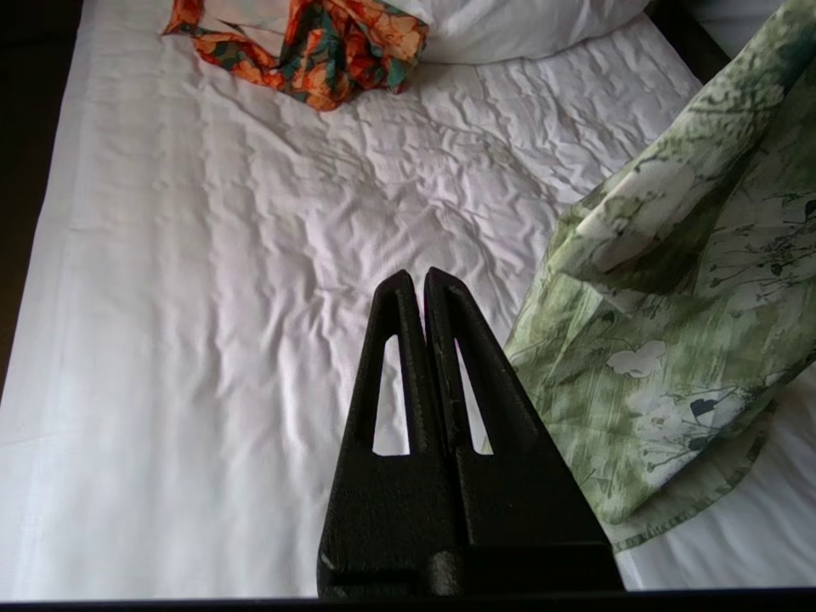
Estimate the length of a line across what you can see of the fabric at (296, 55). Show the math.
True size ~ 36.9 cm
Opposite edges: (199, 55), (418, 55)
Size in pixels = 418 - 199 = 219 px
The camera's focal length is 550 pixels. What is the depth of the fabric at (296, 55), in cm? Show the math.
Distance from the camera = focal length * true size / size in pixels = 550 * 36.9 / 219 = 92.7 cm
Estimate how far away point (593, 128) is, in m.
0.938
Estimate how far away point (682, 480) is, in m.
0.586
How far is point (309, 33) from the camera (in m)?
0.874
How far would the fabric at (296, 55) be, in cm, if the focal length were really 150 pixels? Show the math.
Distance from the camera = focal length * true size / size in pixels = 150 * 36.9 / 219 = 25.3 cm
